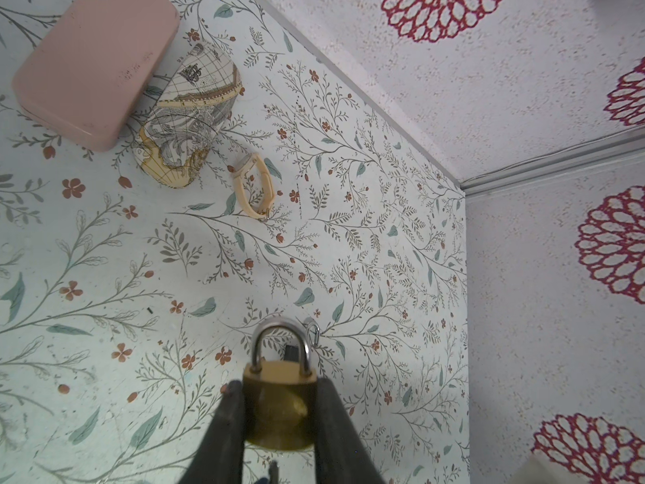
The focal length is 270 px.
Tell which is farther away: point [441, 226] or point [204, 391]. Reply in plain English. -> Between point [441, 226] and point [204, 391], the more distant from the lens is point [441, 226].
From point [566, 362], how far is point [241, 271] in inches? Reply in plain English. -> The distance from point [566, 362] to point [241, 271] is 24.3 in.
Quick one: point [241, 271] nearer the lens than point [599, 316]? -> yes
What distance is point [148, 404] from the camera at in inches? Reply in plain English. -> The camera sees point [148, 404] at a depth of 8.5 in.
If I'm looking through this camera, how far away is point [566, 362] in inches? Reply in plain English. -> The camera sees point [566, 362] at a depth of 22.2 in.
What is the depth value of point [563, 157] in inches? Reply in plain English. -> The photo places point [563, 157] at a depth of 25.3 in.
